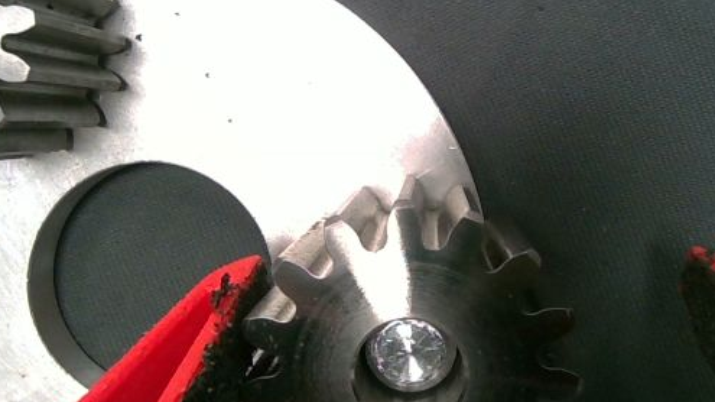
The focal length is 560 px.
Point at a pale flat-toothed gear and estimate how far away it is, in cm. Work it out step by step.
Location: (380, 298)
Endpoints: (244, 330), (568, 330)
Apparent size = 568 − 244 = 324 px
Actual size ≈ 4.8 cm
Distance = focal length × actual size / apparent size = 560 × 4.8 / 324 = 8.3 cm
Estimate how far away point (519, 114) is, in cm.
12.0
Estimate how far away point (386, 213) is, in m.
0.11
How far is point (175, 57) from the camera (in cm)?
11.2
